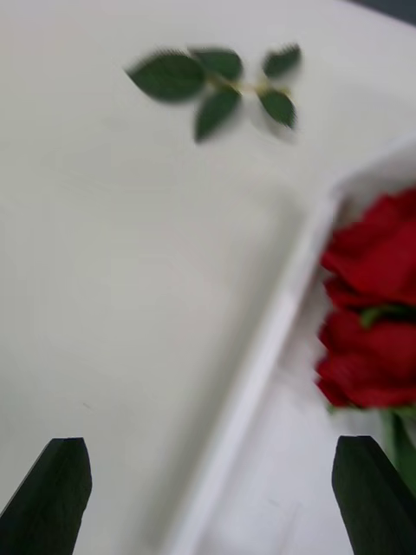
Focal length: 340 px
Along the viewing direction, how far away is pixel (201, 12)?
[1] 59 centimeters [2] 32 centimeters [3] 18 centimeters [4] 10 centimeters
2
Depth-wise, which is further back, pixel (114, 84) or pixel (68, 384)?
[1] pixel (68, 384) [2] pixel (114, 84)
2
Please report the distance between the lens and pixel (269, 428).
[1] 25 centimeters [2] 50 centimeters
1
How far from the camera would you say pixel (366, 416) is?
[1] 84 centimeters [2] 46 centimeters [3] 25 centimeters
3
Estimate the real-world distance between pixel (55, 321) and pixel (366, 416).
[1] 13 centimeters [2] 25 centimeters
2
is pixel (55, 321) further away than 50 centimeters from cam
[1] Yes [2] No
2
Give an estimate of the distance between pixel (226, 389) and pixel (201, 12).
[1] 57 centimeters [2] 35 centimeters
2
